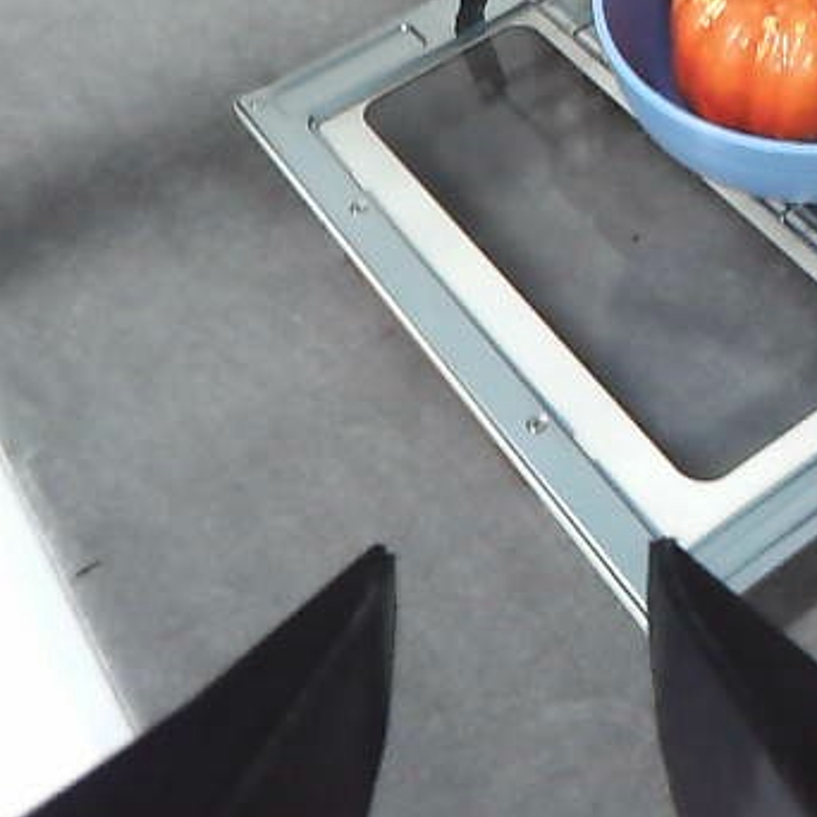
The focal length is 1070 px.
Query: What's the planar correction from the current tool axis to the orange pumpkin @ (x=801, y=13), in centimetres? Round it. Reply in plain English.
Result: Move 8 cm to the right and 4 cm up.
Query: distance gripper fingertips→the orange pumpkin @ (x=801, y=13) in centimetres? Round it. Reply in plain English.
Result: 25 cm, roughly.
